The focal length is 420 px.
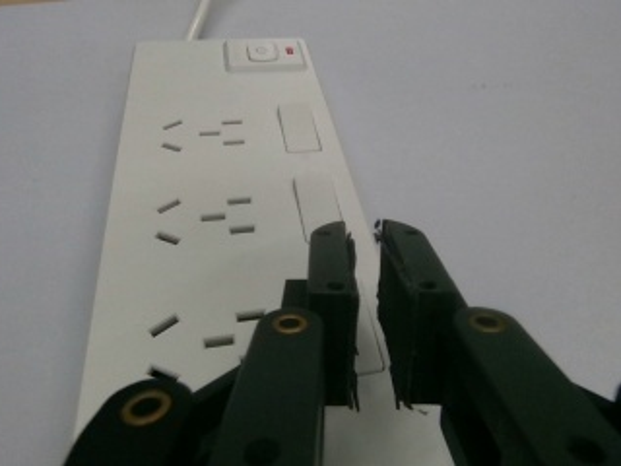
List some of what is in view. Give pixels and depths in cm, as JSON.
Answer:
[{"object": "red light", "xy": [290, 51], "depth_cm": 20.8}]

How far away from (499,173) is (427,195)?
0.04 metres

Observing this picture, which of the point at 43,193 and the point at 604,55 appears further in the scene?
the point at 604,55

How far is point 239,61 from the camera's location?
20.0 cm

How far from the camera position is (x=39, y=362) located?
0.13 metres

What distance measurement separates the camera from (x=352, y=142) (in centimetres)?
21.0

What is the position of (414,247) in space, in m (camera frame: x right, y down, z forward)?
(0.022, 0.003, 0.089)

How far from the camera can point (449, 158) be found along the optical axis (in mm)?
206

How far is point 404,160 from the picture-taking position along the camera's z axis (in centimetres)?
20.4

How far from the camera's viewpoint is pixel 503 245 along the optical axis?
173 mm

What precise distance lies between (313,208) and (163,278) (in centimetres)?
5.4

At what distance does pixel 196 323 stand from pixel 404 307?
0.06m

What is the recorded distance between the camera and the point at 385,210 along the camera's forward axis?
18.2 centimetres

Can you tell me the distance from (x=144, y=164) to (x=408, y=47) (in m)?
0.20

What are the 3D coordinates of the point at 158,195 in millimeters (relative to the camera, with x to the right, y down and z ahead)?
(-52, -13, 146)

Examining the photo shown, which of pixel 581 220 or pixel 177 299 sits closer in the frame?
pixel 177 299

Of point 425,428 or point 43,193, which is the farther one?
point 43,193

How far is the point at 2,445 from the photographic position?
0.386ft
